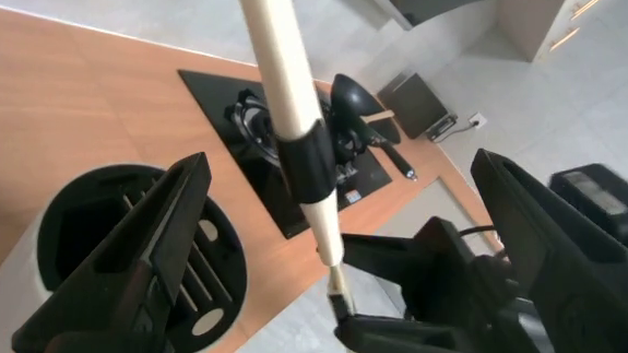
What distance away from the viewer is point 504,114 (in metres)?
1.988

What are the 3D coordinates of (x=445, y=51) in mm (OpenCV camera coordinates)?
(688, -655, 1863)

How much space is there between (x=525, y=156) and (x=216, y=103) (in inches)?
71.40

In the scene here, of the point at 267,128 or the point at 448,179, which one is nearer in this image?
the point at 267,128

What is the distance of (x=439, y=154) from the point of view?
2022 mm

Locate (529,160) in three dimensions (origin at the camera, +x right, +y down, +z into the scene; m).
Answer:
(1.188, -0.091, 1.948)

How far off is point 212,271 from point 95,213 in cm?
8.6

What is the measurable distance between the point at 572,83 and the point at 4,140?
226.9cm

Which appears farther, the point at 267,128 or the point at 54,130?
the point at 267,128

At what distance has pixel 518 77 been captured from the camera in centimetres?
193.7

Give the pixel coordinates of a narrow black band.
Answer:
(301, 157)

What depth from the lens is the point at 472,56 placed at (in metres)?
2.022

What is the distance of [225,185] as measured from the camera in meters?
0.661

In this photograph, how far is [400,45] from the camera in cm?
148.0

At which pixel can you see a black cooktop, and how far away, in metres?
(214, 92), 0.813 metres

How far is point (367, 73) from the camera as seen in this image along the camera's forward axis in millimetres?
1550

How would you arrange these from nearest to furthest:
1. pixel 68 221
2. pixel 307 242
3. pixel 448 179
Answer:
pixel 68 221 < pixel 307 242 < pixel 448 179

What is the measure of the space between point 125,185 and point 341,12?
3.160ft

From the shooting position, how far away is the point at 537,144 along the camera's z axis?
6.342 feet
